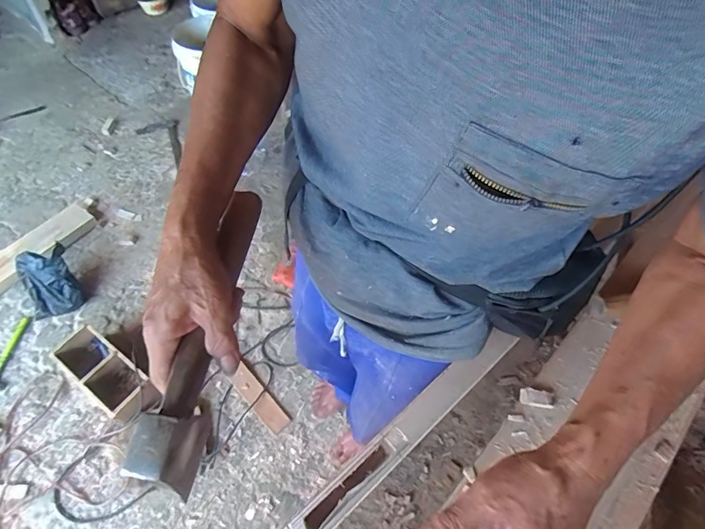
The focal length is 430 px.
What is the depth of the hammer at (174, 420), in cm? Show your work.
Edges: (257, 195), (155, 482)
Real size across the view: about 27.6 cm
Size in pixels = sqrt((257 - 155)^2 + (482 - 195)^2) = 305 px
Depth = focal length * real size / size in pixels = 430 * 27.6 / 305 = 38.9 cm
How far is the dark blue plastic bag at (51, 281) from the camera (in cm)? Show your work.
Edges: (26, 251), (54, 316)
Real size across the view: about 22.3 cm
Size in pixels = sqrt((54 - 26)^2 + (316 - 251)^2) = 71 px
Depth = focal length * real size / size in pixels = 430 * 22.3 / 71 = 135.1 cm
